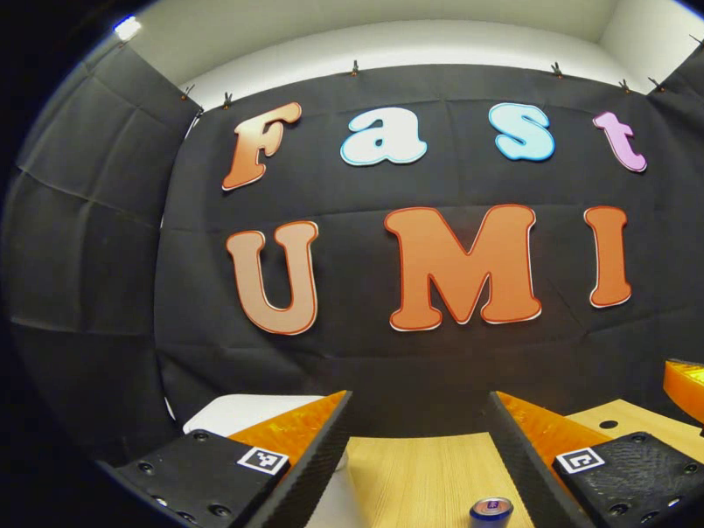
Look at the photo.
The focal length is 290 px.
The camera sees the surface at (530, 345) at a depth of 0.578 m.
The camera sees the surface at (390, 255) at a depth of 0.682 m.
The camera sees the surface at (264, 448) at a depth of 0.085 m.
